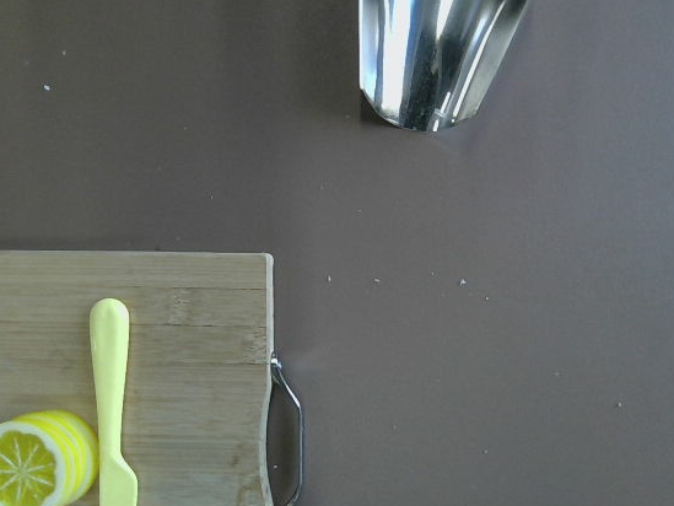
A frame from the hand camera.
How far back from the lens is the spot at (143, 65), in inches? 13.6 inches
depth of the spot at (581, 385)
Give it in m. 0.340 meters
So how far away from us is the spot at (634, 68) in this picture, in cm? 32.9 centimeters
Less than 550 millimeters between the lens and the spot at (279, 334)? yes
